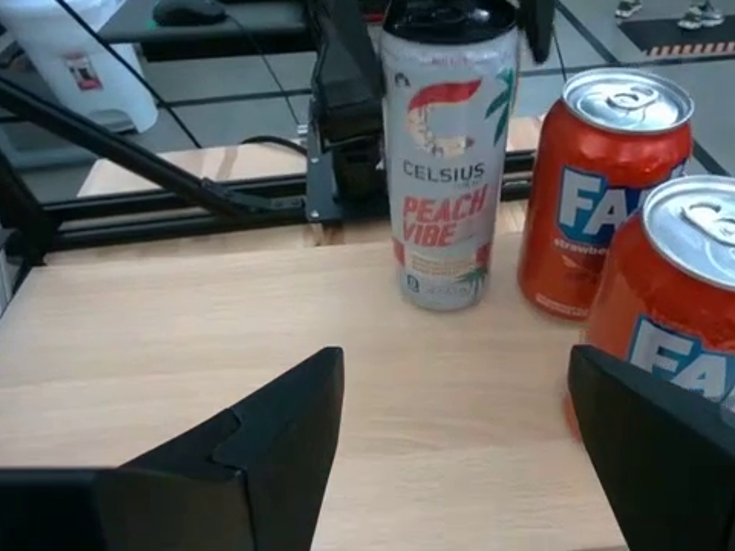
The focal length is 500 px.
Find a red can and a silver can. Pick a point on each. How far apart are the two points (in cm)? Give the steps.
Red can: pixel (614, 143), depth: about 20.6 cm
Silver can: pixel (447, 106), depth: about 19.8 cm
Offset across the image: about 7.1 cm
Depth offset = 20.6 - 19.8 = 0.8 cm
Straight-line distance = sqrt(offset across the image^2 + depth offset^2) = sqrt(7.1^2 + 0.8^2) = 7.1 cm
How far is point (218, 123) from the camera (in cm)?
241.1
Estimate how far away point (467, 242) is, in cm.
25.5
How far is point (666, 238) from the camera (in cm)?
16.1
